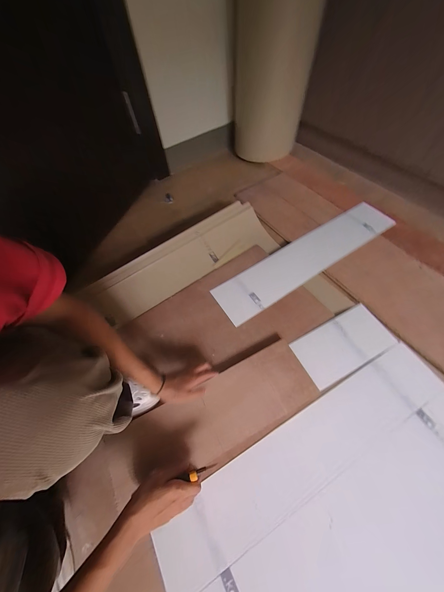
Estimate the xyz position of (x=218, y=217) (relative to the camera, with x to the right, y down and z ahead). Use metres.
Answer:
(-0.012, -0.267, 0.704)

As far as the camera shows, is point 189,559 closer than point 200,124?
Yes

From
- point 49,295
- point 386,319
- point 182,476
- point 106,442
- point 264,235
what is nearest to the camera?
point 49,295

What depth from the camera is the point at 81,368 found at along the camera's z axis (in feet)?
0.642

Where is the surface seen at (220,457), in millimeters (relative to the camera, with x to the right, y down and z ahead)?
(-4, 348, 446)

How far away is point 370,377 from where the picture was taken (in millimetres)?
517

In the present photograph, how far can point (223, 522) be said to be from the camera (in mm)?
408

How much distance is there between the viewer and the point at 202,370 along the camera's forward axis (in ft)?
1.629

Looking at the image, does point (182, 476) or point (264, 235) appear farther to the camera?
point (264, 235)

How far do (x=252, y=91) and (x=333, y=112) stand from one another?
381 millimetres

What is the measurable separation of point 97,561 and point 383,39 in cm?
144.2

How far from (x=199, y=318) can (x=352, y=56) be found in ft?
3.563

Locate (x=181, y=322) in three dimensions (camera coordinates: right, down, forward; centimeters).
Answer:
(-11.9, 7.7, 60.5)

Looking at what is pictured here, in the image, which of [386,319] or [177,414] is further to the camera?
[386,319]

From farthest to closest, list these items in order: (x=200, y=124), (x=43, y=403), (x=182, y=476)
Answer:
(x=200, y=124) > (x=182, y=476) > (x=43, y=403)

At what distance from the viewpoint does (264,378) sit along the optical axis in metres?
0.506

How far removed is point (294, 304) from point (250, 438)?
0.366m

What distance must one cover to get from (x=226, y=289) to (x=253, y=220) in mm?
274

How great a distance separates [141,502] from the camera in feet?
1.089

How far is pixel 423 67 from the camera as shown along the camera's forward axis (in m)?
0.670

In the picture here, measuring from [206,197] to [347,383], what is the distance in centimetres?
80.6

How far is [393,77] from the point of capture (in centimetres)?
72.0

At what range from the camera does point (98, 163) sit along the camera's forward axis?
3.015 feet
